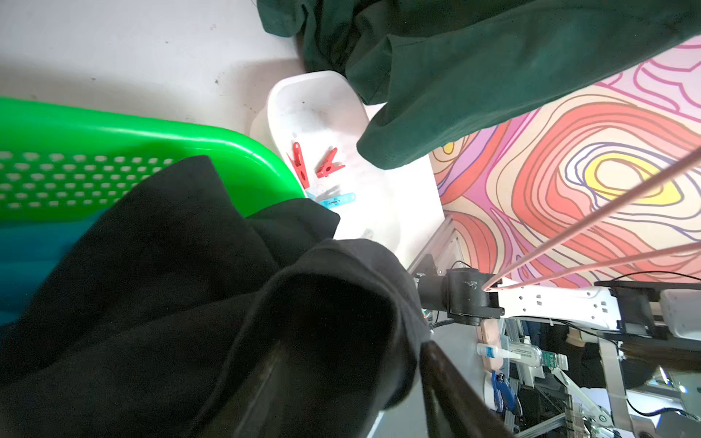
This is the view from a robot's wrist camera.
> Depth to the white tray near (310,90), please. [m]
0.298 metres
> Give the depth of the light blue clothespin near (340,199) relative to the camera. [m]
0.350 metres
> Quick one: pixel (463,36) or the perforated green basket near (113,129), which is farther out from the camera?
pixel (463,36)
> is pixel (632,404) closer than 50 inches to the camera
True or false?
true
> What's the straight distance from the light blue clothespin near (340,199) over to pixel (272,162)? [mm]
171 millimetres
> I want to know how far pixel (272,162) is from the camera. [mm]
186 millimetres
